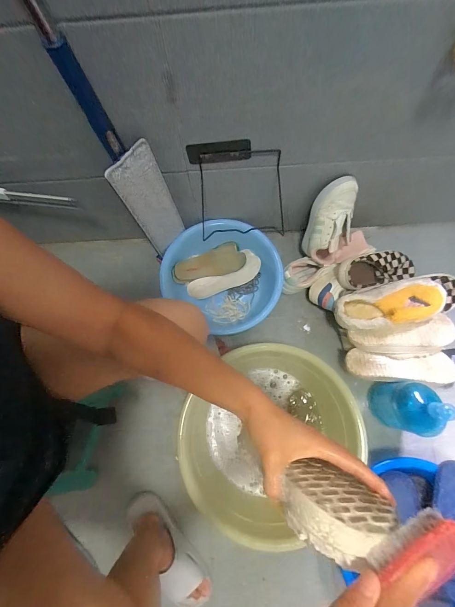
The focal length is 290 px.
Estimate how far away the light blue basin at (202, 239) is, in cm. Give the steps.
Opposite edges: (158, 276), (283, 276)
True span parallel to the image plane ≈ 37.0 cm
Apparent span = 283 − 158 = 125 px
Depth = focal length × true span / apparent span = 290 × 37.0 / 125 = 85.8 cm
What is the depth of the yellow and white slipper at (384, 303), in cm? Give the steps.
Opposite edges: (335, 318), (447, 293)
True span parallel to the image plane ≈ 27.9 cm
Apparent span = √((447 − 335)² + (318 − 293)²) = 115 px
Depth = focal length × true span / apparent span = 290 × 27.9 / 115 = 70.4 cm
